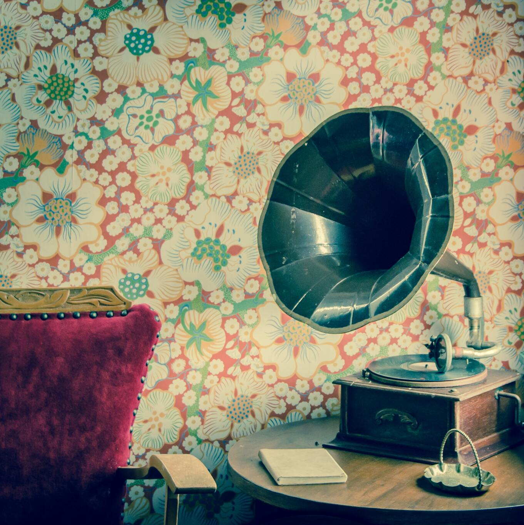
Question: Distance from the wooden armrest near (173,473) to the large brass horn near (361,222)? Measure in m. A rough figure will do.
Answer: 0.7 m

Question: Is the gap between the camera and the turntable platter smaller than 4 m? Return a boolean.
Answer: true

Question: Estimate depth: the scalloped metal dish. Measure in m. A rough figure will do.
Answer: 1.5 m

Question: How far away does the wooden armrest sit from the point where this was shot? Measure in m. A rough figure will do.
Answer: 1.5 m

